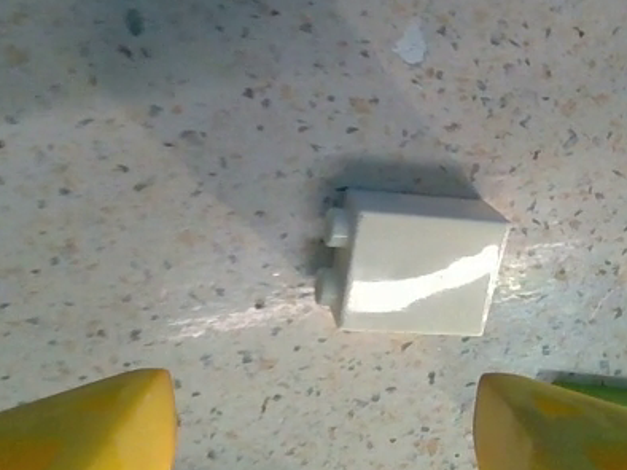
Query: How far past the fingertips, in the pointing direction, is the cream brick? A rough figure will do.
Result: 55 mm from the fingertips.
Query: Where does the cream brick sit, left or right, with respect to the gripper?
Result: Pretty sure it's right.
